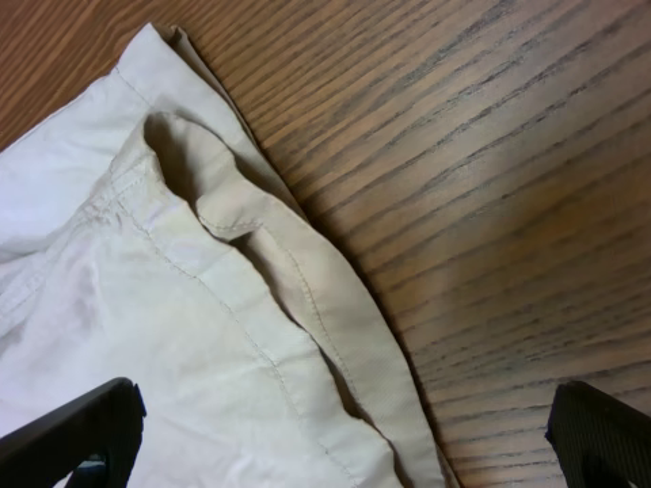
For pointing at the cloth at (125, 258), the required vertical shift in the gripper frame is down.
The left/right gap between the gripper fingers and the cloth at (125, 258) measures 10.9 centimetres left.
